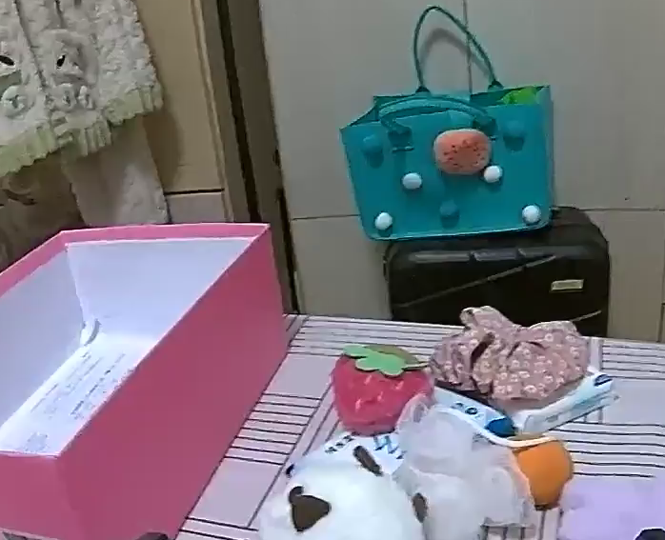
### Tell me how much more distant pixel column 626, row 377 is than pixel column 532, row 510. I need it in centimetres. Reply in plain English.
Estimated 14.3 centimeters.

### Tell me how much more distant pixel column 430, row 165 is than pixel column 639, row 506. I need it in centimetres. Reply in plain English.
Estimated 73.3 centimeters.

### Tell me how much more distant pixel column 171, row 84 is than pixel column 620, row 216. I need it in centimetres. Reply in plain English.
Estimated 19.5 centimeters.

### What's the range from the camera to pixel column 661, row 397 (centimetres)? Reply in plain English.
Estimated at 45.5 centimeters.

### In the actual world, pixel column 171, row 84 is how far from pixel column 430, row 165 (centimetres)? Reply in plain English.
It's about 63.4 centimeters.

